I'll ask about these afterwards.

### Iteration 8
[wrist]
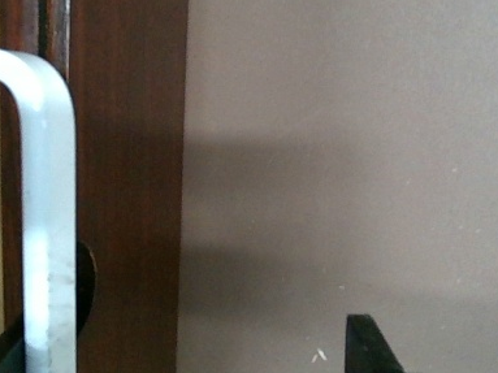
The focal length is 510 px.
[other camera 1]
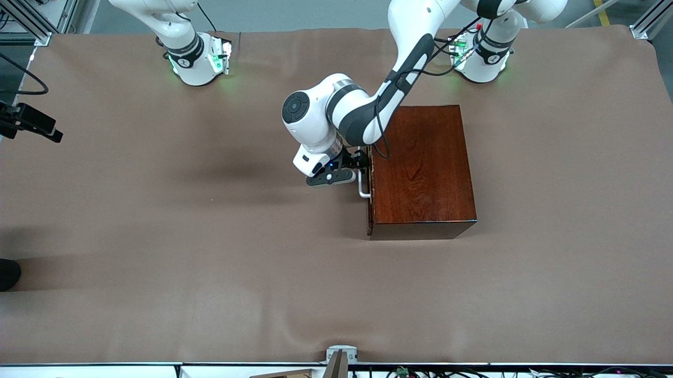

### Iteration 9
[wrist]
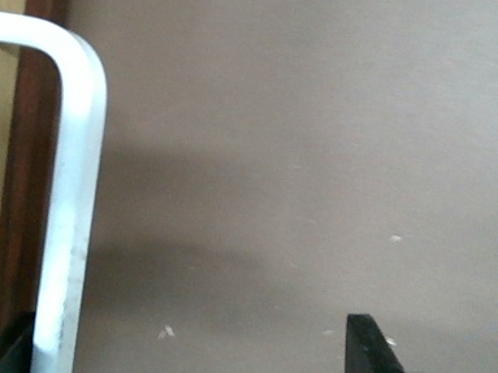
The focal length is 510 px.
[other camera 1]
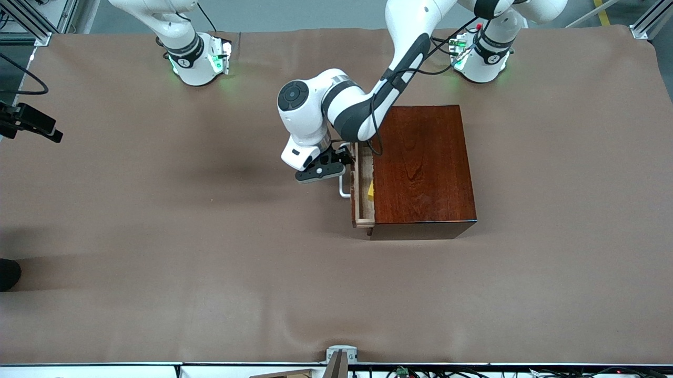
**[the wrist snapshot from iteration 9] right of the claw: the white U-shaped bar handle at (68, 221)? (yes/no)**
no

